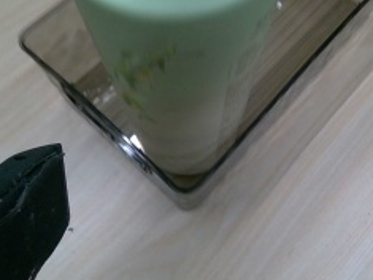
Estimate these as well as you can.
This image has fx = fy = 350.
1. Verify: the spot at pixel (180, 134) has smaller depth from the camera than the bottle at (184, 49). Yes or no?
No
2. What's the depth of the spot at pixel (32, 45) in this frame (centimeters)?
~23.7 cm
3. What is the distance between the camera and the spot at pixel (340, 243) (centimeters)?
~24.9 cm
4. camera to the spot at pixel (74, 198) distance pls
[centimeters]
~26.7 cm
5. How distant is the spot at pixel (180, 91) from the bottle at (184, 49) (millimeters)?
~23 mm
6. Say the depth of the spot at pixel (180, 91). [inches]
~5.1 in
